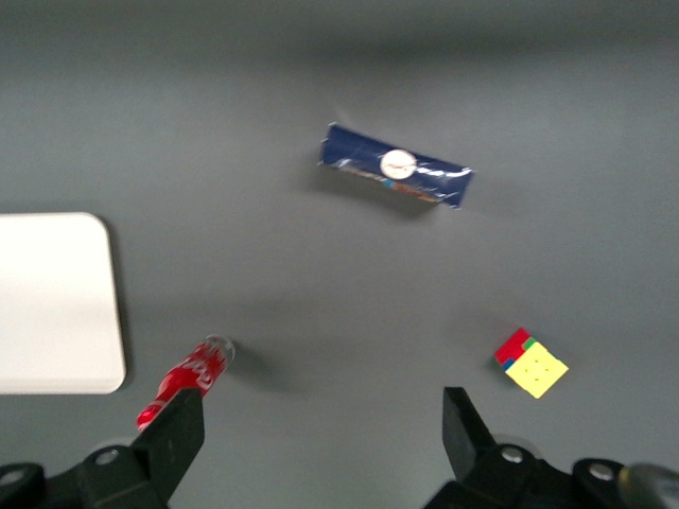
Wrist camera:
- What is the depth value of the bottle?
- 517 mm.
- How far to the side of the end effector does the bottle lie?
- Left by 167 mm.
